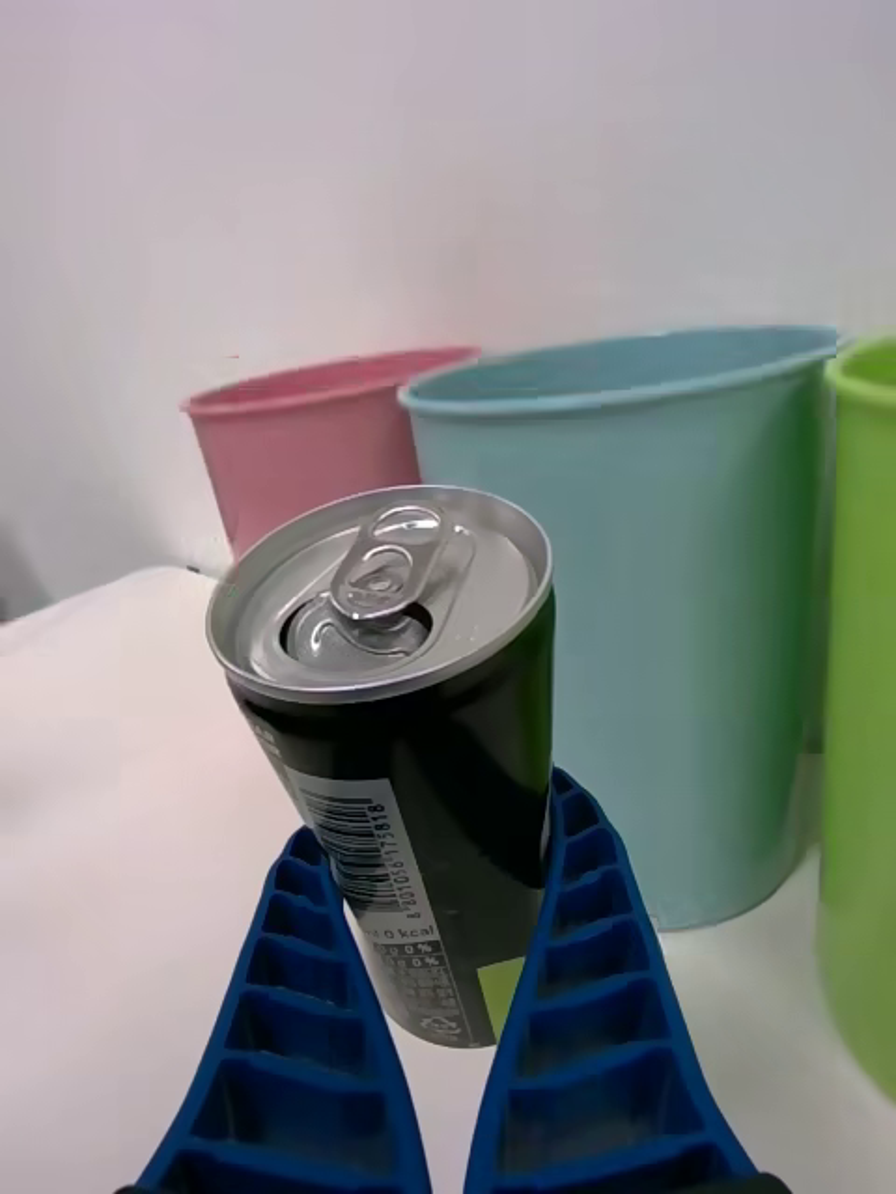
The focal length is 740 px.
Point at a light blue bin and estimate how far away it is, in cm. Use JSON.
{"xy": [654, 614], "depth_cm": 24.0}
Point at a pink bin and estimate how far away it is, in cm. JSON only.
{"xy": [301, 459], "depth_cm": 33.0}
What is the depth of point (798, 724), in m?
0.281
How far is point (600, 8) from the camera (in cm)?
31.5
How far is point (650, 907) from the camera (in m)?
0.297
